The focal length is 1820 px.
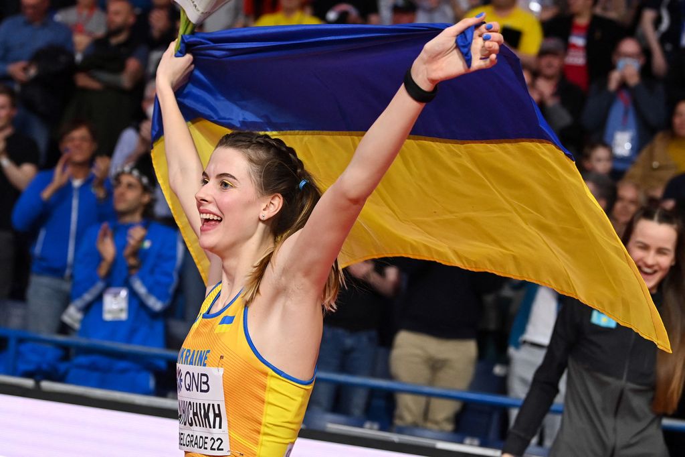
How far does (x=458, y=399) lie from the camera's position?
10.2 meters

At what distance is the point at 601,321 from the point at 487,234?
109 centimetres

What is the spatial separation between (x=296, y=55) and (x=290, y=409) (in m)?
1.81

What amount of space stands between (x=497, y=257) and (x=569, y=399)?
1.20 m

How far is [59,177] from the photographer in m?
13.8

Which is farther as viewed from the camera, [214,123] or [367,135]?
[214,123]

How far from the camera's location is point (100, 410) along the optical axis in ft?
26.3

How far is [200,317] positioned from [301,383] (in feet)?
1.76

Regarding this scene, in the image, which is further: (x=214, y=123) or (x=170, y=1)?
(x=170, y=1)

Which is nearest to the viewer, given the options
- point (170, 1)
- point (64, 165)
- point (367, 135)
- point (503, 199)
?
point (367, 135)

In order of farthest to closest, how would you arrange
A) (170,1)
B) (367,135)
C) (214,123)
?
(170,1), (214,123), (367,135)

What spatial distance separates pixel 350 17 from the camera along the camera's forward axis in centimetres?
1519

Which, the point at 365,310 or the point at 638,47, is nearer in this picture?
the point at 365,310

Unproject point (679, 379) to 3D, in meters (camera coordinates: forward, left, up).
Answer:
(6.79, -1.26, -0.56)

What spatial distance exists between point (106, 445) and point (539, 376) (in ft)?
5.67

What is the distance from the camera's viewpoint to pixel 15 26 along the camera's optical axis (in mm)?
16875

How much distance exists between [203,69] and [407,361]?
4997 millimetres

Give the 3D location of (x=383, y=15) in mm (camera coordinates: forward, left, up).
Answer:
(16797, -381, 1965)

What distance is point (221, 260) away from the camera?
230 inches

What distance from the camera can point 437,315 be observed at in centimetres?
1162

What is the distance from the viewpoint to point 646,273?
7.16 meters

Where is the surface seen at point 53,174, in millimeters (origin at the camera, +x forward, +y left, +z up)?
(13984, 2224, 415)

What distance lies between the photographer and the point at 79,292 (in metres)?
12.7
